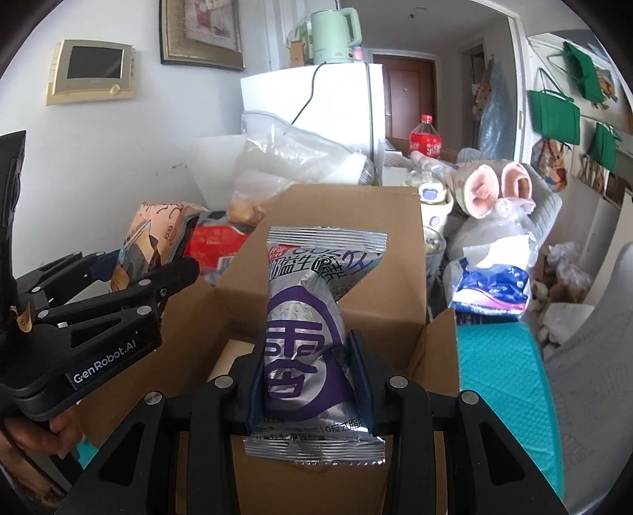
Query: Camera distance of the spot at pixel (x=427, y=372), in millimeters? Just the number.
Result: 163
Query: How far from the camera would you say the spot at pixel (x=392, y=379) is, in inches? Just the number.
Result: 3.0
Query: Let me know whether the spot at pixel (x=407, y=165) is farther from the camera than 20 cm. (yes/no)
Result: yes
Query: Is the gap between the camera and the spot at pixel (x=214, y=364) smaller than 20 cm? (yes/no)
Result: no
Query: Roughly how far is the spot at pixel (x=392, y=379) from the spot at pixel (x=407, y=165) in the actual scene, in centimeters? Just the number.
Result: 55.1
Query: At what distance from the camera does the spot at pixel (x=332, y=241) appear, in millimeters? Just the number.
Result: 121
